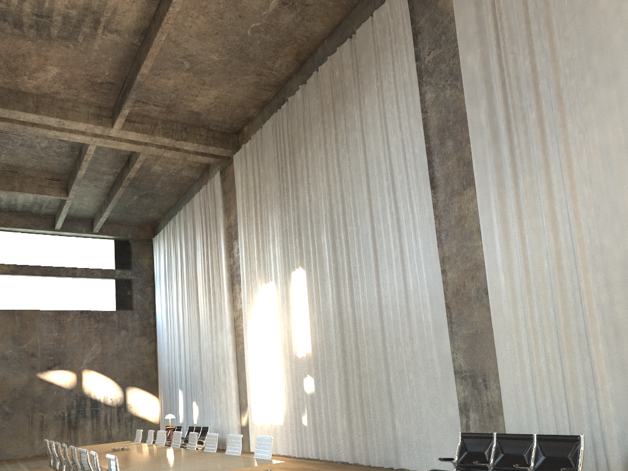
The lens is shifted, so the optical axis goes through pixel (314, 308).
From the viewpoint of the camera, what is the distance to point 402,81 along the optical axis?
9.64 meters

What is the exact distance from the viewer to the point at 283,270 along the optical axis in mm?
13219

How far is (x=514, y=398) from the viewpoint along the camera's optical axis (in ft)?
24.8

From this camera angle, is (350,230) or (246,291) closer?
(350,230)

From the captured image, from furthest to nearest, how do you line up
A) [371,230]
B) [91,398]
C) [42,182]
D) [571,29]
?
[91,398] → [42,182] → [371,230] → [571,29]

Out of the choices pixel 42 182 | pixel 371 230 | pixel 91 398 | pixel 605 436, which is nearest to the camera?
pixel 605 436

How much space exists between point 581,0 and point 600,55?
0.84m

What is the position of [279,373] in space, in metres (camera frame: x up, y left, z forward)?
(-1.61, 0.84, 13.37)

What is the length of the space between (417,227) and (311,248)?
3.45 meters

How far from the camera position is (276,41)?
12.1 metres

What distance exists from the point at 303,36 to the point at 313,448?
30.1 feet

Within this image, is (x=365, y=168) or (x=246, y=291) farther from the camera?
(x=246, y=291)

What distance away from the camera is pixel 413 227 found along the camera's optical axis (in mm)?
9372

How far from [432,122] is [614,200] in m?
3.77

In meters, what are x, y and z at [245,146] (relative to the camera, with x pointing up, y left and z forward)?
(4.59, 1.94, 15.32)

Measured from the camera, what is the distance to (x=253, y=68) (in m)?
13.0

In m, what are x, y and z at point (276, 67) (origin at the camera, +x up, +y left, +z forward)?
(5.83, 0.90, 13.06)

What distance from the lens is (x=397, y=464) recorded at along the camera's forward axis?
9.57 metres

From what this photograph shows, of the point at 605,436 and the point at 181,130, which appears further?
the point at 181,130

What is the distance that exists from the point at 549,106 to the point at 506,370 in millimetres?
3631

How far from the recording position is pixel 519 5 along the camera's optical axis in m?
7.55

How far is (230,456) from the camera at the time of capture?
7335 mm

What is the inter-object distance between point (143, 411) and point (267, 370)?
1064 centimetres
